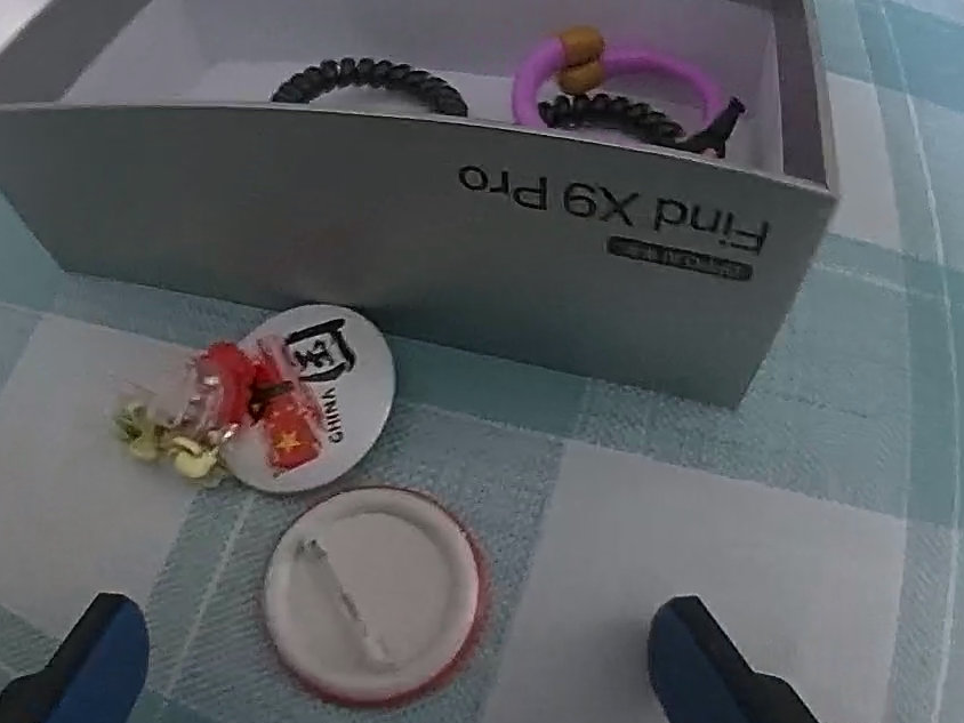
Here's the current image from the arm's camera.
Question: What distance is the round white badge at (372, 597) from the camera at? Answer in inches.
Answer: That's 5.0 in.

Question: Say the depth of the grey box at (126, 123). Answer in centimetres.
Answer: 11.6 cm, roughly.

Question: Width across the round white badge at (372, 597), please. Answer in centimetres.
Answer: Approximately 4.1 cm.

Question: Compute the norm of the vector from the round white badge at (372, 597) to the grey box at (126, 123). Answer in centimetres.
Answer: Looks like 9.9 cm.

